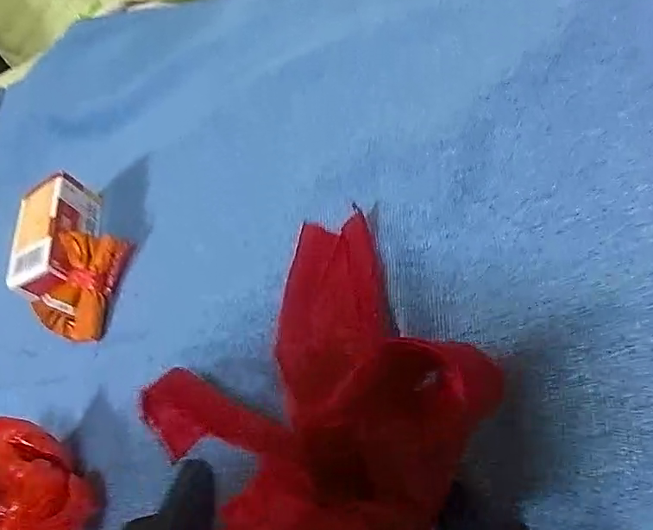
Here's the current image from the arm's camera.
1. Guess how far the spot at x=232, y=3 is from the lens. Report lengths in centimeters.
51.0 cm
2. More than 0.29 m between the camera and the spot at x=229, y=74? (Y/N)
Y
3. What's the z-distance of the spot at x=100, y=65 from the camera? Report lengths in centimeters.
53.3 cm
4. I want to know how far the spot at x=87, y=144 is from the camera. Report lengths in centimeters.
49.2 cm
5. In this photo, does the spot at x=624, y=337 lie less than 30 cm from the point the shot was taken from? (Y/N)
Y
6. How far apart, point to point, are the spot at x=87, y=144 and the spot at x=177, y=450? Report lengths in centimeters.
40.1 cm
